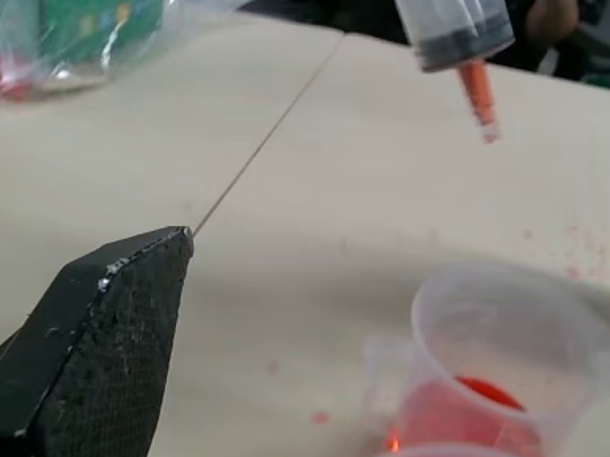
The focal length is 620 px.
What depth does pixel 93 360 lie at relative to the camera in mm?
69

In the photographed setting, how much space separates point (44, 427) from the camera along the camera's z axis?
60 millimetres

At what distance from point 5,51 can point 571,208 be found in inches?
17.46

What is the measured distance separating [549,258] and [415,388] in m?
0.20

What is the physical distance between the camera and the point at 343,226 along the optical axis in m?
0.41

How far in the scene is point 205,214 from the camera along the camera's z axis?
0.41 m

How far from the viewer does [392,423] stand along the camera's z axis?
0.29m

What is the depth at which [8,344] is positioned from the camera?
0.222ft

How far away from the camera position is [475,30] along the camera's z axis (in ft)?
0.67

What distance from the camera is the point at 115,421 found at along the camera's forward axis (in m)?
0.07

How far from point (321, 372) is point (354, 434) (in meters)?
0.04

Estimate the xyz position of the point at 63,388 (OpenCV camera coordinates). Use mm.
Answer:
(-24, 16, 63)

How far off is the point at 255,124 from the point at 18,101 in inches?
7.40

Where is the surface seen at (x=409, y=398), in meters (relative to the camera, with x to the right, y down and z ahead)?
(0.044, 0.071, 0.259)

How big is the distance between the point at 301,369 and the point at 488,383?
0.301 ft

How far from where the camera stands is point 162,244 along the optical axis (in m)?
0.09

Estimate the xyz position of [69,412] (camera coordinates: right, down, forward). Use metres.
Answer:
(-0.023, 0.018, 0.064)

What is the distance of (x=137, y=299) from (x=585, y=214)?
1.426 ft
